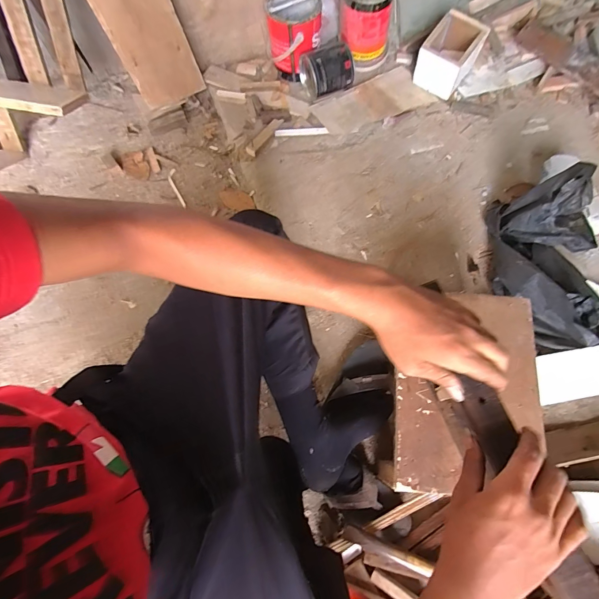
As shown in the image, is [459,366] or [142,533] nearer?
[459,366]

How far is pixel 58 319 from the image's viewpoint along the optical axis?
87.4 cm

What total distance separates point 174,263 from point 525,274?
28.24 inches

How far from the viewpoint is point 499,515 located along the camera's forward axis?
0.24 meters

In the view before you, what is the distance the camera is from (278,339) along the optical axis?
577mm

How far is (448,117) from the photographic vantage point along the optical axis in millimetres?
1003

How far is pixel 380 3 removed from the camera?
980 mm

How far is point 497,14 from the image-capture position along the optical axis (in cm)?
109.5

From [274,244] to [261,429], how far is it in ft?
1.77

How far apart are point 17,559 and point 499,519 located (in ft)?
1.13

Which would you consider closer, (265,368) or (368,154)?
(265,368)

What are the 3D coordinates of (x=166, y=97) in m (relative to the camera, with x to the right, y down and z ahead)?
(-0.371, -0.567, 1.063)

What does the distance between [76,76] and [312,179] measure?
25.98 inches

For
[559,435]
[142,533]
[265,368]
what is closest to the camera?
[142,533]

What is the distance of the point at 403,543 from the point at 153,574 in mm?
443

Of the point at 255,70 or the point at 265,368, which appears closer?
the point at 265,368

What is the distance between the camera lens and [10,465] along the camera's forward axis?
24.4 cm

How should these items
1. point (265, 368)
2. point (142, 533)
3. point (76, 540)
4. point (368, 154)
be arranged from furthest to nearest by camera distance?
point (368, 154), point (265, 368), point (142, 533), point (76, 540)

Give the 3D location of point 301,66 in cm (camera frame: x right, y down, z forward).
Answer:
(1.4, -65.2, 103.1)

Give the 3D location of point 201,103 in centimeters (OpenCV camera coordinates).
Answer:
(-28.7, -58.4, 111.4)

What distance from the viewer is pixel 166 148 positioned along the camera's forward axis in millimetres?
1068

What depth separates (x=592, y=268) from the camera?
806 millimetres

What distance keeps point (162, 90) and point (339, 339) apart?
0.87 meters
